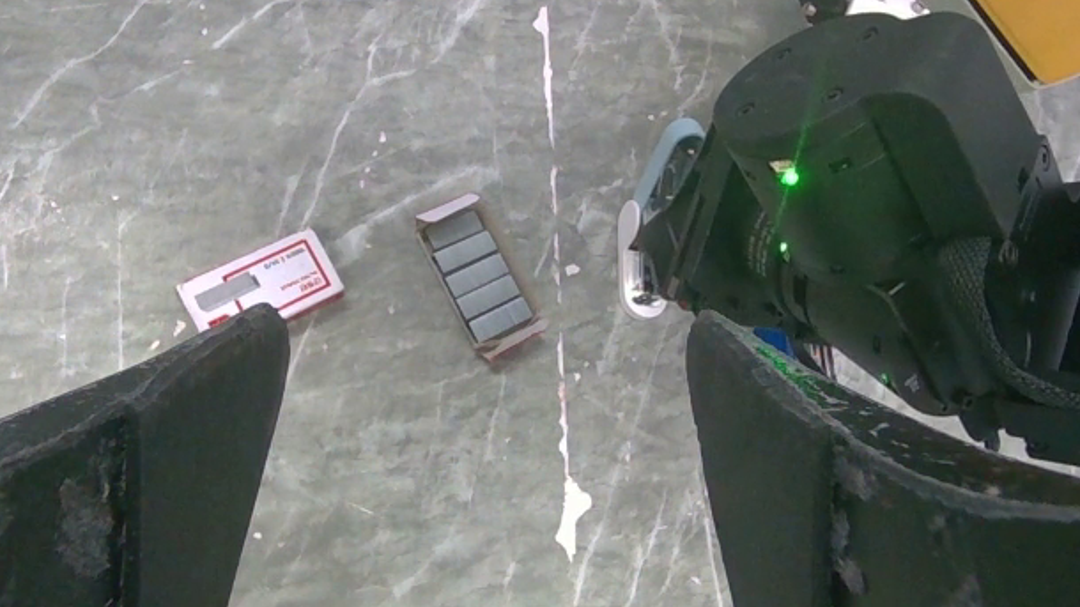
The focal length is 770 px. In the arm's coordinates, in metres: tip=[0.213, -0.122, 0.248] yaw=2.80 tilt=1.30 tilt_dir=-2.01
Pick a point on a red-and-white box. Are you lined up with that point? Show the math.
Red-and-white box: at (284, 276)
Where the gripper would land if lowered vertically: (331, 453)
Offset right in the picture ≈ -0.033 m
Offset up in the picture ≈ 0.078 m
Picture right, in the arm's axes = (cos(yaw), sin(yaw)) = (cos(2.80), sin(2.80)) = (-0.942, 0.335)
Picture up, in the arm's axes = (-sin(yaw), cos(yaw)) = (-0.335, -0.942)
Move = offset right × picture right + offset up × picture up = -0.033 × (-0.942, 0.335) + 0.078 × (-0.335, -0.942) = (0.005, -0.085) m
New position = tip + move = (0.213, -0.122) + (0.005, -0.085) = (0.218, -0.207) m
Distance to move = √(0.005² + (-0.085)²) = 0.085 m
Lined up (within 0.02 m)? 0.085 ≥ 0.02, so no
